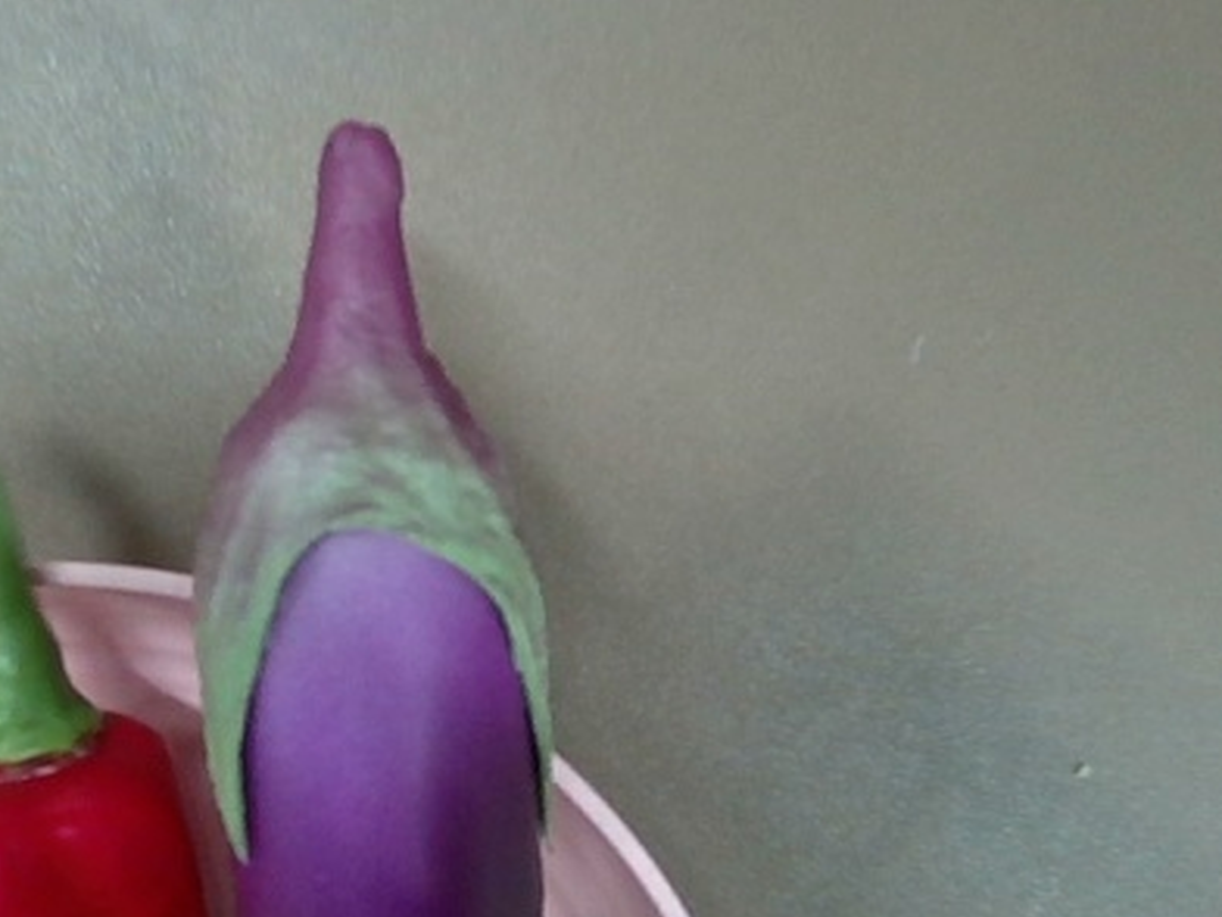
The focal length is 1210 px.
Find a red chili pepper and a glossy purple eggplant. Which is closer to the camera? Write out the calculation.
Red chili pepper: pixel (51, 843), depth ≈ 14.8 cm
Glossy purple eggplant: pixel (369, 594), depth ≈ 11.4 cm
Compare the depths: 11.4 < 14.8
Closer: glossy purple eggplant
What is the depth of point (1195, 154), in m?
0.18
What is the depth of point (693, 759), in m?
0.19
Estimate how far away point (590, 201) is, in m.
0.17
